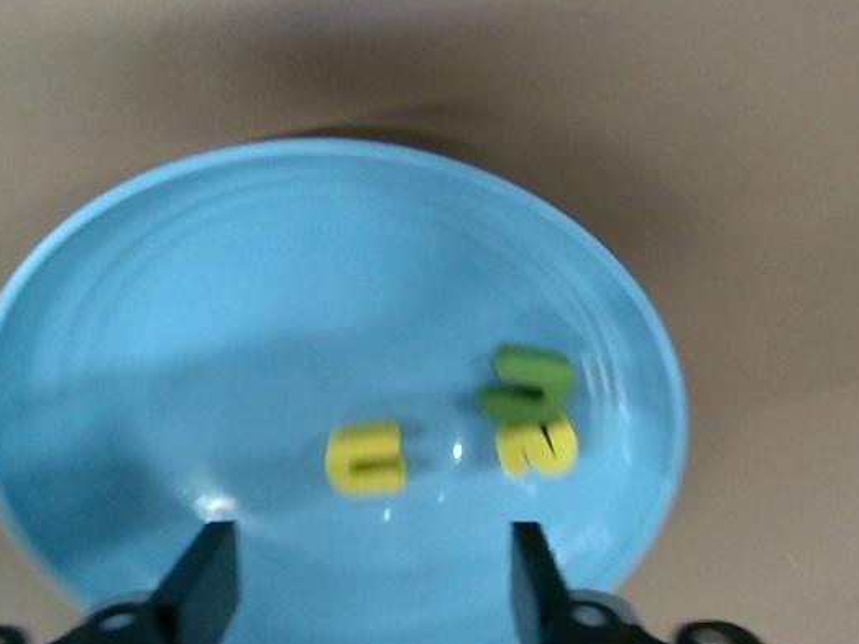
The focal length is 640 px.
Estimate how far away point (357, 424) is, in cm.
20.0
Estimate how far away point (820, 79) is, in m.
0.16
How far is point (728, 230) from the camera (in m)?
0.18
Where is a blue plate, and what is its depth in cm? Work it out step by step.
Location: (130, 334)
Opposite edges: (18, 269), (645, 553)
Size in pixels = √((645 − 18)² + (553 − 269)²) = 688 px
Real size ≈ 19.2 cm
Depth = focal length × real size ÷ size in pixels = 640 × 19.2 ÷ 688 = 17.9 cm
